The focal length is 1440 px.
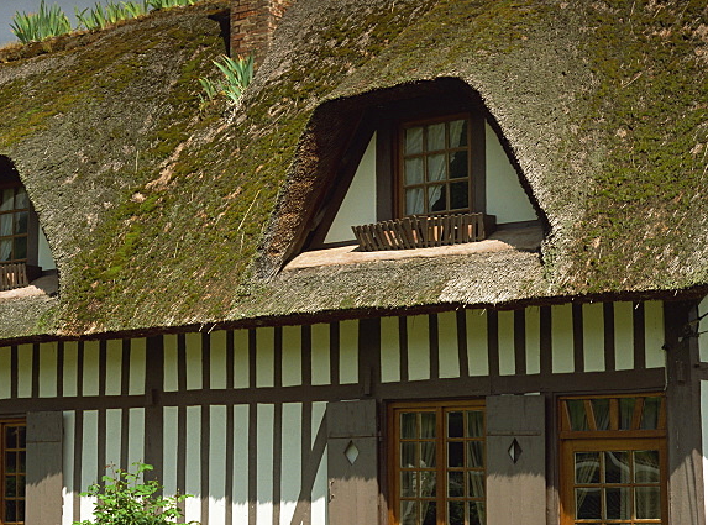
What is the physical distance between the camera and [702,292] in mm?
8739

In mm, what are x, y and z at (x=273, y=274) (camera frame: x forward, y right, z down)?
(10904, -608, 94)

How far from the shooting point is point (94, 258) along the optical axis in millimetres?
12054

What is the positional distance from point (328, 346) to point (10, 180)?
4.22 metres

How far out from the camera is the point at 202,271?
11.2 metres

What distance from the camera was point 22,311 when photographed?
12171 mm

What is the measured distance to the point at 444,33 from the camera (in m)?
11.2

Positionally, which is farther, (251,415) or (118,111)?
(118,111)

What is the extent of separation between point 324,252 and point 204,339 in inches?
50.5

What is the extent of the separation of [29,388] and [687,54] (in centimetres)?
635

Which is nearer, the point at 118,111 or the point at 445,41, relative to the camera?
the point at 445,41

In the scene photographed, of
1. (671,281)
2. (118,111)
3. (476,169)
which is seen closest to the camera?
(671,281)

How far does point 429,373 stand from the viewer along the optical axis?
10462 mm

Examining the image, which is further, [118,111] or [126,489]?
[118,111]

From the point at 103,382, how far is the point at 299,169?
2.67 metres

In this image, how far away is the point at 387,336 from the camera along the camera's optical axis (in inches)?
421

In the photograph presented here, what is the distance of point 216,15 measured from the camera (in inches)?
566

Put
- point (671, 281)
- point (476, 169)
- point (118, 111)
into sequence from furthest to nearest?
point (118, 111)
point (476, 169)
point (671, 281)

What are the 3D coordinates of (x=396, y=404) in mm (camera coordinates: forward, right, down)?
(10704, 313, 1059)

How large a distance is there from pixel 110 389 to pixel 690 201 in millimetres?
5401

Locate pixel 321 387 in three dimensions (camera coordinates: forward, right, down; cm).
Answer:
(1097, -25, 95)

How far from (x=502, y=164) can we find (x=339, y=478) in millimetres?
2626

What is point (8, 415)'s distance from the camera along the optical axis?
12.9 m
